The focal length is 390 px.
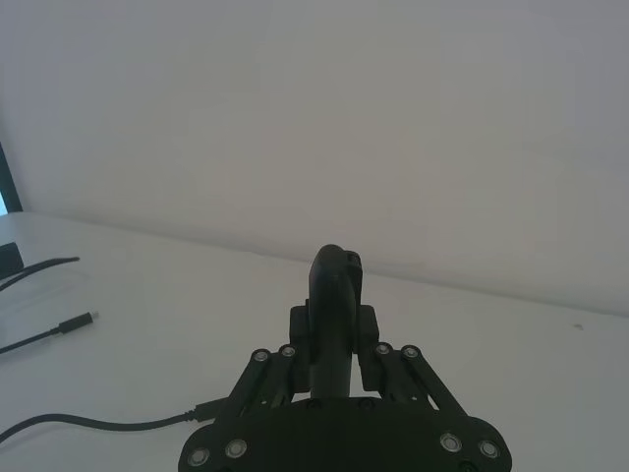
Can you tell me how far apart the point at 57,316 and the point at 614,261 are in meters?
0.625

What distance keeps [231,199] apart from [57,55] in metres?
0.328

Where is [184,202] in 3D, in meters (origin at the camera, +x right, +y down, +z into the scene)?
(-0.204, -0.052, 0.595)

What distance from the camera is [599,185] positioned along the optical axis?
0.411 metres

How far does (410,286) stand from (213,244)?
1.020 ft

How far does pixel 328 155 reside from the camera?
0.491 m

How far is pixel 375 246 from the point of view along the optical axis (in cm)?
52.2

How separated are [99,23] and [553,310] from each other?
683 mm

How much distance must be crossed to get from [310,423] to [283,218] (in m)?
0.454

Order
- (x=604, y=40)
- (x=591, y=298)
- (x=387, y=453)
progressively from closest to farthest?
(x=387, y=453) < (x=604, y=40) < (x=591, y=298)

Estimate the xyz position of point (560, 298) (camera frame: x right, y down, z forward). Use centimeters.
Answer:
(30.1, 7.7, 47.2)

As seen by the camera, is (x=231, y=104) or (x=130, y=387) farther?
(x=231, y=104)

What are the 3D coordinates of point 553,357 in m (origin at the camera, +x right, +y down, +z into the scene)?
(0.233, 0.119, 0.375)

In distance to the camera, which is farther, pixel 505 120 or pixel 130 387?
pixel 505 120

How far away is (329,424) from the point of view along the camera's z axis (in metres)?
0.105

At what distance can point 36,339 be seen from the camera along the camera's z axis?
1.240 ft

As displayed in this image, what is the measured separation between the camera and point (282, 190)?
1.746ft

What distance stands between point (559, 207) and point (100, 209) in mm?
684

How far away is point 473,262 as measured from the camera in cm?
48.9

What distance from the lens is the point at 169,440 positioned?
280 mm

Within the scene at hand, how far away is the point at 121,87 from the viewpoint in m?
0.545

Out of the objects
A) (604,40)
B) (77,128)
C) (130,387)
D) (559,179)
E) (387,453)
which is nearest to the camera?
(387,453)
